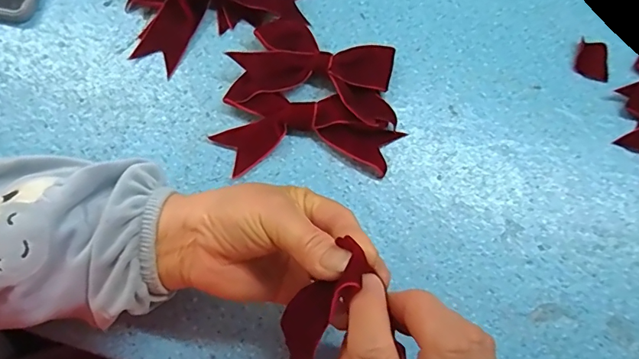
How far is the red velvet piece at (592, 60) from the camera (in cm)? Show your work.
Opposite edges: (582, 37), (606, 82)
Actual span ≈ 4.3 cm
Apparent span = √((606 - 582)² + (82 - 37)²) = 51 px
Focal length ≈ 460 px
Depth = focal length × actual span / apparent span = 460 × 4.3 / 51 = 38.8 cm
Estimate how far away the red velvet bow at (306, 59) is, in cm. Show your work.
Opposite edges: (226, 53), (389, 84)
Actual span ≈ 13.5 cm
Apparent span = √((389 - 226)² + (84 - 53)²) = 166 px
Depth = focal length × actual span / apparent span = 460 × 13.5 / 166 = 37.4 cm
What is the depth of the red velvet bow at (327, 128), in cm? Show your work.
Opposite edges: (211, 136), (406, 135)
Actual span ≈ 15.3 cm
Apparent span = √((406 - 211)² + (136 - 135)²) = 195 px
Depth = focal length × actual span / apparent span = 460 × 15.3 / 195 = 36.1 cm
